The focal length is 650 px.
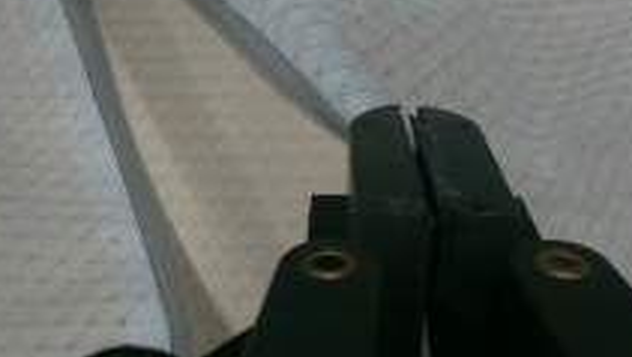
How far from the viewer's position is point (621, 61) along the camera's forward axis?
0.180m

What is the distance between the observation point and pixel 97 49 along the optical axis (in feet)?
0.643

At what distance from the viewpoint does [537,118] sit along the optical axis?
0.581ft

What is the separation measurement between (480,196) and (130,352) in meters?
0.044

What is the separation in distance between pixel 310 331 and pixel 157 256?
119 millimetres

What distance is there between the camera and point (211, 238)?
17.6 cm

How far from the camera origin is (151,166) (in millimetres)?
184

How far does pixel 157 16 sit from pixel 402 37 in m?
0.076

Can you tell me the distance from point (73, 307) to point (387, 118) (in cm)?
10.6

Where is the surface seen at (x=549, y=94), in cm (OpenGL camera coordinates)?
(6.6, 2.4, -17.9)

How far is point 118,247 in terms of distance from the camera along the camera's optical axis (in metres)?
0.176

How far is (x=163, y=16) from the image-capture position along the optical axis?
0.647 feet

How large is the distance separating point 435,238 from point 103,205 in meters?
0.123

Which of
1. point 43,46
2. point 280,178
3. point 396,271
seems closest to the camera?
point 396,271

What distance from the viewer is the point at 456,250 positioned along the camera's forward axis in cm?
7.8

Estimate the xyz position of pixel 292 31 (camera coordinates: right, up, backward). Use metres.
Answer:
(-0.006, 0.037, -0.162)

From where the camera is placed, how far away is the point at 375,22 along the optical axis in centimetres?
17.9

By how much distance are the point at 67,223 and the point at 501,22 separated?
13.5cm

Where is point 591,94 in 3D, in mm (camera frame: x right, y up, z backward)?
(78, 24, -178)

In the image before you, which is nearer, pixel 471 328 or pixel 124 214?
pixel 471 328

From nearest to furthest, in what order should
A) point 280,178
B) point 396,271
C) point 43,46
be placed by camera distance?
point 396,271 < point 280,178 < point 43,46

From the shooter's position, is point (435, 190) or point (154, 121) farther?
point (154, 121)

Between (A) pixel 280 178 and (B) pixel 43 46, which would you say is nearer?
(A) pixel 280 178
